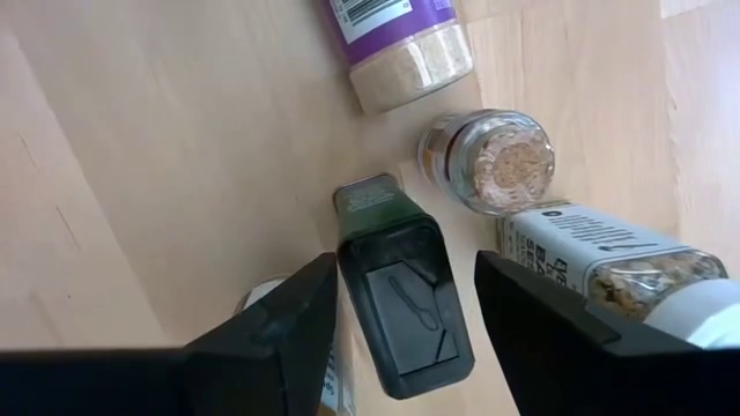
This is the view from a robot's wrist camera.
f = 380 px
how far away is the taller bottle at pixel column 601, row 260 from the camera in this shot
0.127 metres.

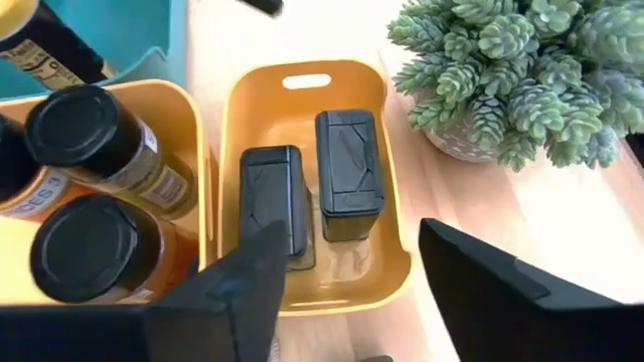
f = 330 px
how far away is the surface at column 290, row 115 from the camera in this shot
0.256 metres.

